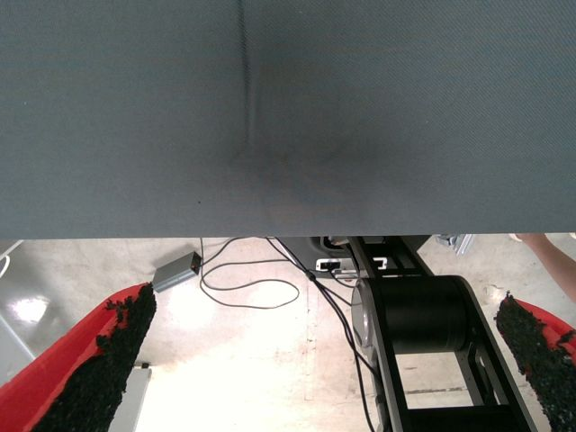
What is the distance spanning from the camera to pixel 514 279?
168.7 cm

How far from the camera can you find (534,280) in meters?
1.700

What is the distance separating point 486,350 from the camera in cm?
48.8

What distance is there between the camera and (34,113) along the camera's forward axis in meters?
0.183

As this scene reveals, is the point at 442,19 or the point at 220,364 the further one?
the point at 220,364

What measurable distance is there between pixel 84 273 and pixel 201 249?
551 mm

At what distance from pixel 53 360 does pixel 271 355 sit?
2.076 m

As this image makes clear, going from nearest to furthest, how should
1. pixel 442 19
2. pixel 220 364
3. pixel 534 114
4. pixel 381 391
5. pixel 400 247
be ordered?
pixel 442 19 → pixel 534 114 → pixel 381 391 → pixel 400 247 → pixel 220 364

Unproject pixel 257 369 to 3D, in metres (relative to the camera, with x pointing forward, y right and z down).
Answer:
(2.089, -0.216, 0.888)

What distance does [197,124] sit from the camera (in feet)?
0.627

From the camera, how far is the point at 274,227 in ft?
0.784

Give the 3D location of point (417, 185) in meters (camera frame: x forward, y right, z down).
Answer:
(0.223, 0.078, -0.022)

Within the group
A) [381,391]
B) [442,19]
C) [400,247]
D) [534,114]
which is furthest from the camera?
[400,247]

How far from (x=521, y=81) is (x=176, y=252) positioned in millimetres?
1453

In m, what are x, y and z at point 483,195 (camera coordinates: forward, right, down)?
(0.231, 0.125, -0.016)

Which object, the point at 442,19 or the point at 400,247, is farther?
the point at 400,247

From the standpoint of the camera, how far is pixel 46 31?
0.161 metres

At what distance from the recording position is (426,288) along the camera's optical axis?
0.555 m

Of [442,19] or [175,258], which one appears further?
[175,258]

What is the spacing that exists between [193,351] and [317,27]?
80.64 inches

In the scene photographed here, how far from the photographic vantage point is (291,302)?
1714 mm

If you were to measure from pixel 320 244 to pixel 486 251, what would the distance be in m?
0.954

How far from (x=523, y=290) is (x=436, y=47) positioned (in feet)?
6.393
